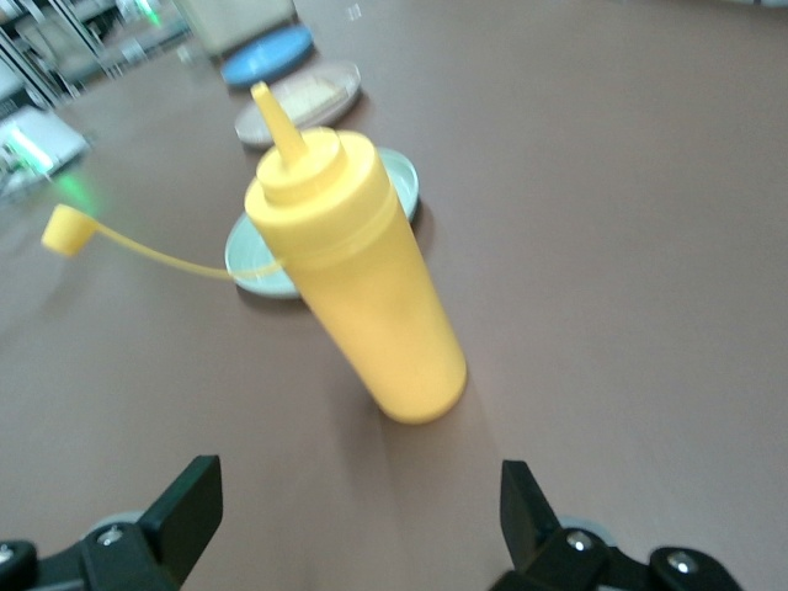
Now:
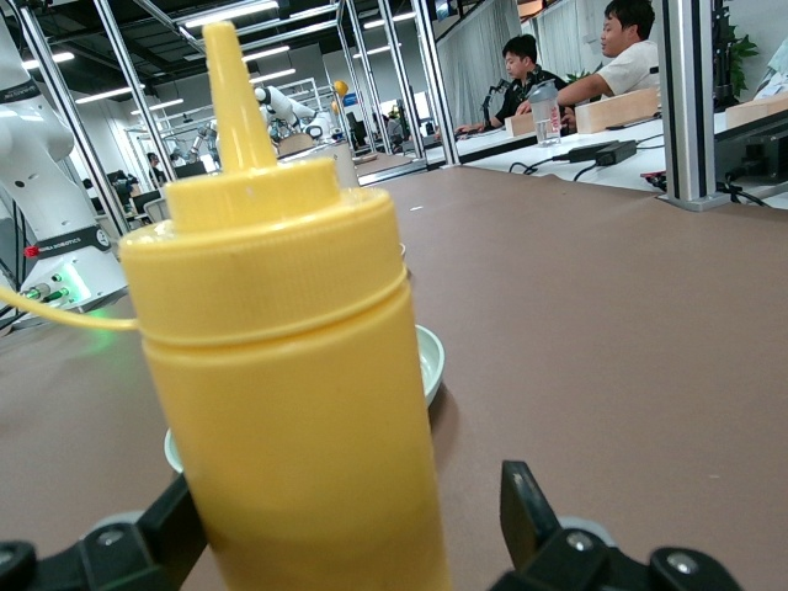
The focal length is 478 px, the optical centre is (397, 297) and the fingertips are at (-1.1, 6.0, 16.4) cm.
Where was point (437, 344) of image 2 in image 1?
[409, 166]
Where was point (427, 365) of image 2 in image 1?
[405, 186]
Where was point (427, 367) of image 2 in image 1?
[405, 188]
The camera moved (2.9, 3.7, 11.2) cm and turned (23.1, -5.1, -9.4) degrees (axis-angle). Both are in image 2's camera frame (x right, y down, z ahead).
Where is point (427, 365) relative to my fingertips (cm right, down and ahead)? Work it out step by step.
In image 1: (405, 186)
Lens distortion: small
Corrected for the turn = (405, 186) rotated by (-23.1, 5.1, 9.4) degrees = (450, 387)
Disparity in x = 450 - 427 = 23 px
Pixels from centre = 450 - 397 = 53 px
Depth = (focal length × move right - pixels from centre × move ahead) / disparity = (478 × 2.9 - 53 × 11.2) / 23 = (1386.2 - 593.6) / 23 = 792.6 / 23 = 34.5 cm
Right of the camera = (x - centre x) × depth / focal length = (427 - 397) × 34.5 / 478 = 2.2 cm
Down from the camera = (y - centre y) × depth / focal length = (365 - 297) × 34.5 / 478 = 4.9 cm
From the fingertips = (right, down, depth) - fingertips = (2.2, 4.9, 34.5) - (-1.1, 6.0, 16.4) = (3.3, -1.1, 18.1) cm
Between the fingers? no
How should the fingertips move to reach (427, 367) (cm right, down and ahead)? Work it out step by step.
In image 1: (405, 188)
Lens distortion: small
Corrected for the turn = (405, 188) rotated by (-23.1, 5.1, 9.4) degrees = (450, 389)
Disparity in x = 450 - 427 = 23 px
Pixels from centre = 450 - 397 = 53 px
Depth = (focal length × move right - pixels from centre × move ahead) / disparity = (478 × 2.9 - 53 × 11.2) / 23 = (1386.2 - 593.6) / 23 = 792.6 / 23 = 34.5 cm
Right of the camera = (x - centre x) × depth / focal length = (427 - 397) × 34.5 / 478 = 2.2 cm
Down from the camera = (y - centre y) × depth / focal length = (367 - 297) × 34.5 / 478 = 5.1 cm
From the fingertips = (right, down, depth) - fingertips = (2.2, 5.1, 34.5) - (-1.1, 6.0, 16.4) = (3.3, -0.9, 18.1) cm
Between the fingers? no
